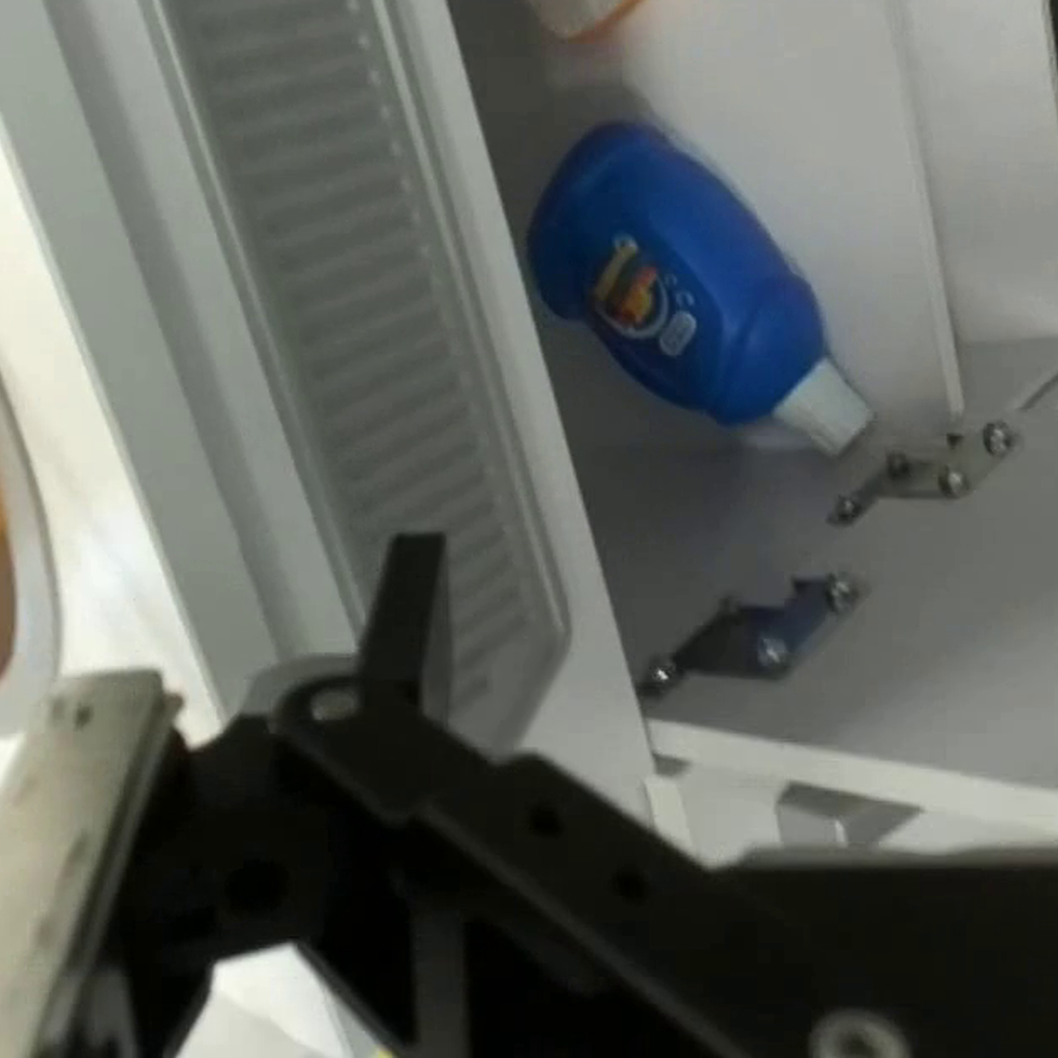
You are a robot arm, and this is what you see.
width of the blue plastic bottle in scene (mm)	62
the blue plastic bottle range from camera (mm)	382
